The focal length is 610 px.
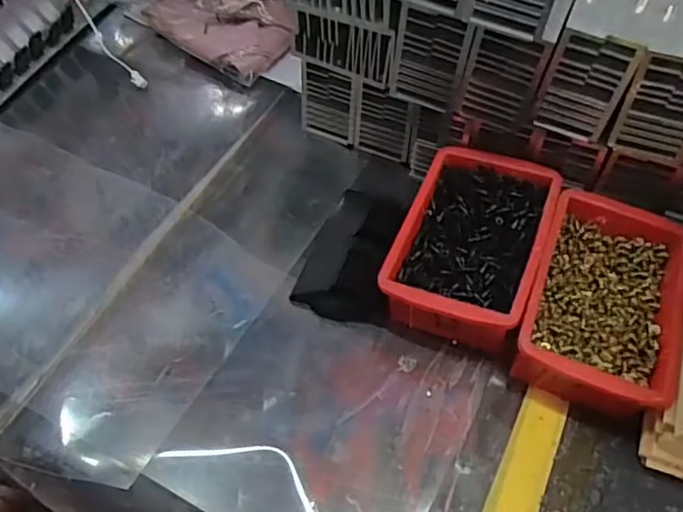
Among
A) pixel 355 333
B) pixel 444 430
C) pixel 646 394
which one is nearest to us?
pixel 646 394

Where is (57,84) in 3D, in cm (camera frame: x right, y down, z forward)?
(-27.8, -16.9, 61.1)

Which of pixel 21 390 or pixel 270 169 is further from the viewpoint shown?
pixel 270 169

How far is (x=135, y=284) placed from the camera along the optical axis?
1.523 ft

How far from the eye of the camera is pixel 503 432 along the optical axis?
0.398 metres

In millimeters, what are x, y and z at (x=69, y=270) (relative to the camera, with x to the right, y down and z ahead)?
(-202, 11, 461)

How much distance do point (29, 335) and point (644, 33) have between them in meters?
0.449

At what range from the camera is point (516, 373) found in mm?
413

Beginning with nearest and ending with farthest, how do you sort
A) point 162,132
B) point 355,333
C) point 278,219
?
point 355,333
point 278,219
point 162,132

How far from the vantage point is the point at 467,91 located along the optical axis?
430 millimetres

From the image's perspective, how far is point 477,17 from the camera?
0.371 meters

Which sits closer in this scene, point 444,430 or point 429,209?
point 444,430

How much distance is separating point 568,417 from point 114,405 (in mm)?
302

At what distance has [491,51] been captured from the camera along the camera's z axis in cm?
39.9

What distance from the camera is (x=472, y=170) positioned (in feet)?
1.542

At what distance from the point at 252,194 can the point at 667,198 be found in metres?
0.323

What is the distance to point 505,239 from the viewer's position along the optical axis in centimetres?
45.0

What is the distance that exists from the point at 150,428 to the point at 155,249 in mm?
144

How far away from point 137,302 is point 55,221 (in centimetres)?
10.1

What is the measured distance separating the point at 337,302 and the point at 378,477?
0.128 metres

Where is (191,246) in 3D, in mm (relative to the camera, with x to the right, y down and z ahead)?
(-117, -7, 480)

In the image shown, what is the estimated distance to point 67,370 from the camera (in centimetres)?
42.4
